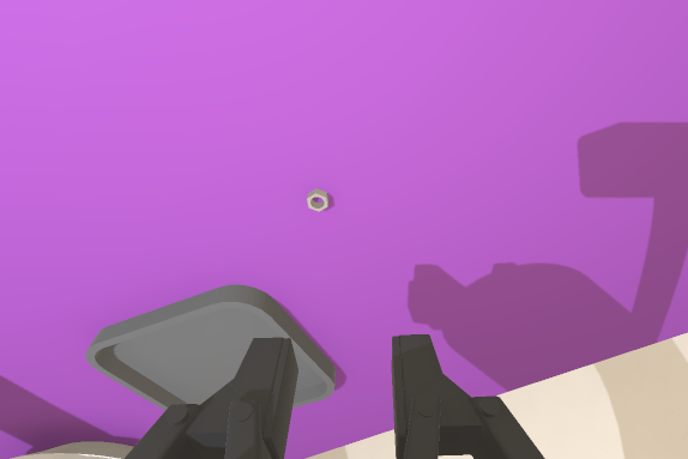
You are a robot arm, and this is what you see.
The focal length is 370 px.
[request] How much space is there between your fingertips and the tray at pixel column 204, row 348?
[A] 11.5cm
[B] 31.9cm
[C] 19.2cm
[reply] C
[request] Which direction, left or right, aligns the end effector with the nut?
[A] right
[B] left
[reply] B
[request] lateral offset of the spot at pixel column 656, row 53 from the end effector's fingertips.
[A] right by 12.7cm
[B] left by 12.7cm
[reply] A
